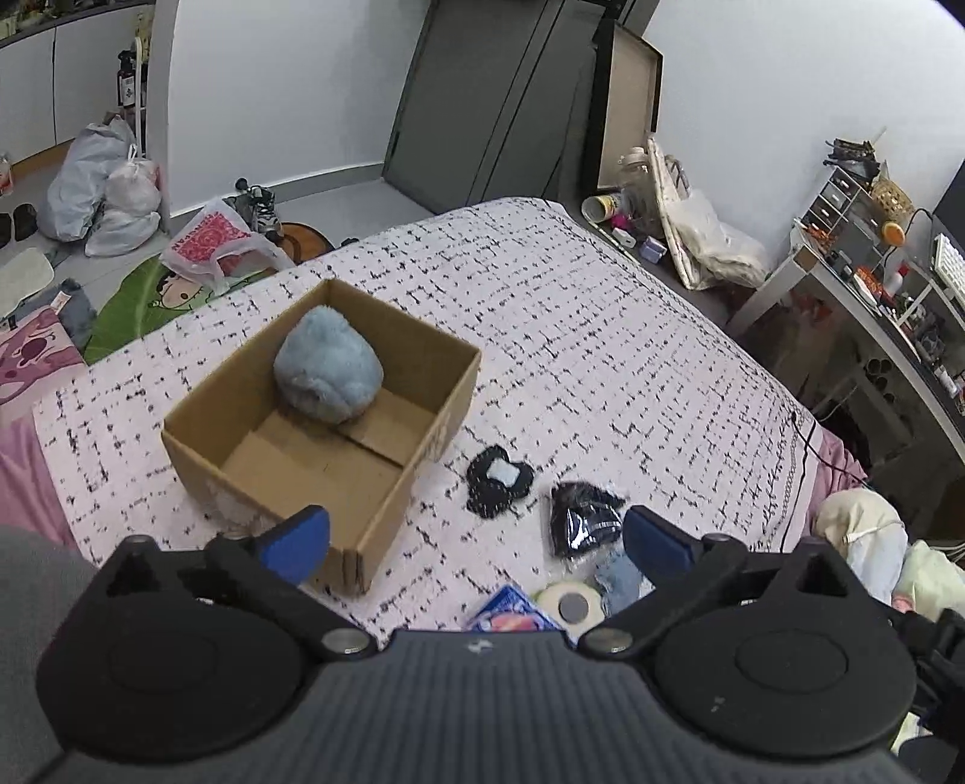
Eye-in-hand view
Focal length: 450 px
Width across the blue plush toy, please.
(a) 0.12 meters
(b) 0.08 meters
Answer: b
